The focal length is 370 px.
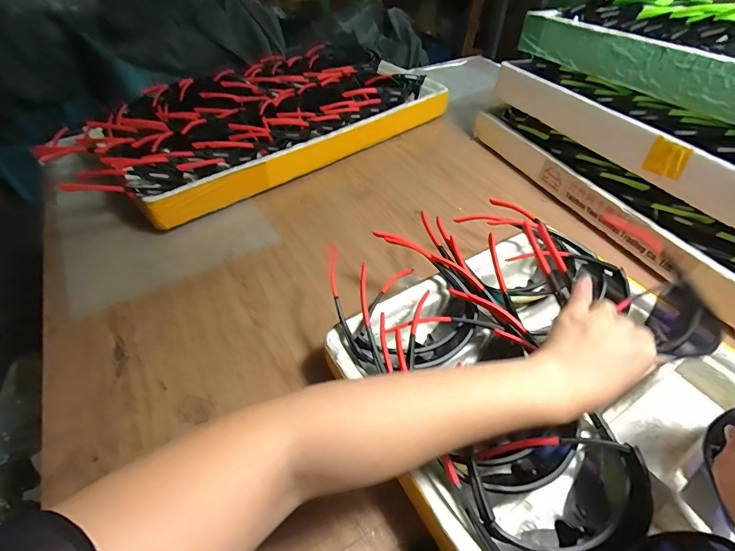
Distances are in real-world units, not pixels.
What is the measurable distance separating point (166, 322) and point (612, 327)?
1.596ft

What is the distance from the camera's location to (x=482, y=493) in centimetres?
28.8

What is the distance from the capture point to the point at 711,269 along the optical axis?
47.7 cm

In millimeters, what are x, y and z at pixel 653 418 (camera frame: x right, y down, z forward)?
(300, 150, 391)

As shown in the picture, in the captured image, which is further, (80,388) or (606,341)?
(80,388)

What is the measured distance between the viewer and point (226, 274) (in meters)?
0.54

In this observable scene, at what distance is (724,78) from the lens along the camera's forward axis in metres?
0.43

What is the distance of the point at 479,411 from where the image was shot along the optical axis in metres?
0.24

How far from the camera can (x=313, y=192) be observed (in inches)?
27.55

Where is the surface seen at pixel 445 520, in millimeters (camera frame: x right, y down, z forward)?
(61, 191, 291)

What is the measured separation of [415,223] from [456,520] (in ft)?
1.49

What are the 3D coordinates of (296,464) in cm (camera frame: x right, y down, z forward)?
(-4.0, 10.6, 20.8)

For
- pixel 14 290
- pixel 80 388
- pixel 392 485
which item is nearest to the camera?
pixel 392 485

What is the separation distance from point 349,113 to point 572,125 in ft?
1.34

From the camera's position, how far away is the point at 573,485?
1.138ft

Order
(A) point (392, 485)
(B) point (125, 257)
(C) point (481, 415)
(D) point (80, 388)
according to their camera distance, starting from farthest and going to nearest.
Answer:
(B) point (125, 257)
(D) point (80, 388)
(A) point (392, 485)
(C) point (481, 415)

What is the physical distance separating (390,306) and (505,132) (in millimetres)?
518

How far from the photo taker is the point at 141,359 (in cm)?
43.5

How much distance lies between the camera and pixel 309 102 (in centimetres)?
81.2

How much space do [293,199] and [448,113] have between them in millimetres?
483

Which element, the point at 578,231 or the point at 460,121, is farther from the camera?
the point at 460,121

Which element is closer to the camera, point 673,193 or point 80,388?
point 80,388

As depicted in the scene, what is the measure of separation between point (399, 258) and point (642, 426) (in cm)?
35.4
